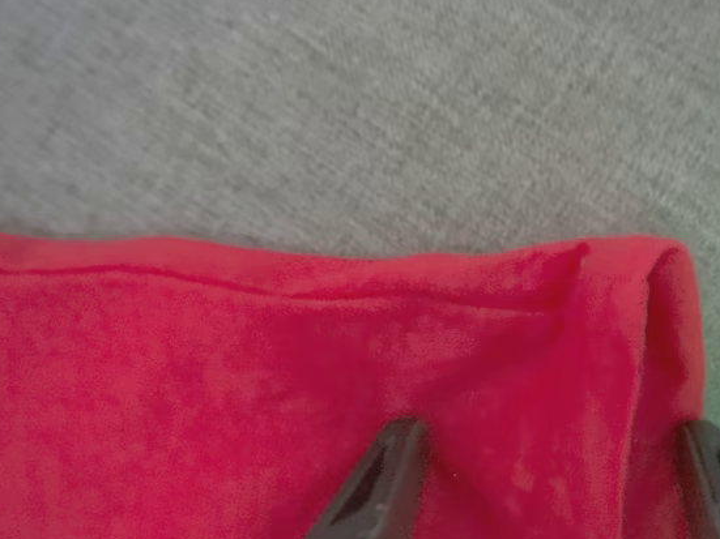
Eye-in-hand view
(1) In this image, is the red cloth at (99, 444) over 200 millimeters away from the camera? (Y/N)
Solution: N
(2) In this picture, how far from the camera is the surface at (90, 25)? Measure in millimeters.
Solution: 122 millimeters, roughly.
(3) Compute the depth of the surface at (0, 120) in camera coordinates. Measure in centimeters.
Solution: 12.3 centimeters, roughly.
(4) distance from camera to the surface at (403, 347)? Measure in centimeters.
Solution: 10.4 centimeters or so.
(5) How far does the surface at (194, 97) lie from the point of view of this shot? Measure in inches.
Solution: It's about 4.6 inches away.
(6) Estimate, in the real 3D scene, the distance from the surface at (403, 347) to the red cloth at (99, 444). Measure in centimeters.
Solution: Best guess: 5.0 centimeters.
